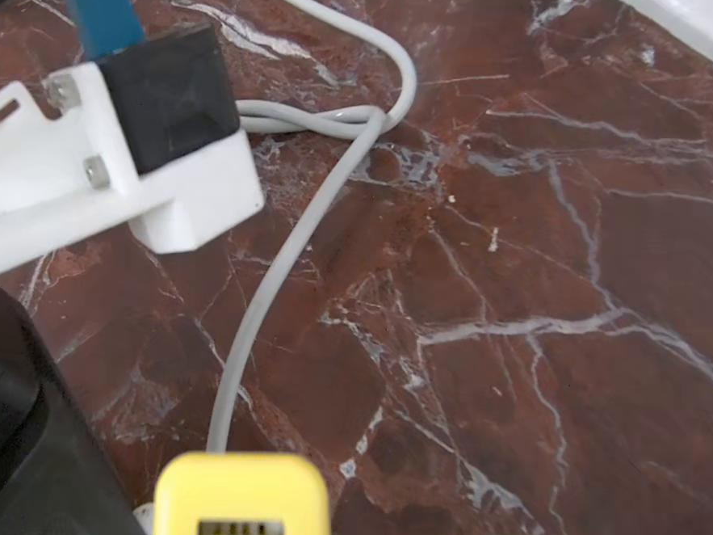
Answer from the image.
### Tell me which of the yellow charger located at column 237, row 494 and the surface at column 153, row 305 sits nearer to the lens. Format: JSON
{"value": "yellow charger located at column 237, row 494"}

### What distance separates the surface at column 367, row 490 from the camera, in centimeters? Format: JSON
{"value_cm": 19.8}

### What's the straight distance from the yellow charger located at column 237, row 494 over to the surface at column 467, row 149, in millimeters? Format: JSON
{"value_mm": 227}

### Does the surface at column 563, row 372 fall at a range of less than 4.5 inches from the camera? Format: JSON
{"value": false}

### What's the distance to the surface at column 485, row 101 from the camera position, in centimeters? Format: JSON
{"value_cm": 29.4}

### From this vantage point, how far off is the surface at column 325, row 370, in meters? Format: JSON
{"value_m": 0.217}

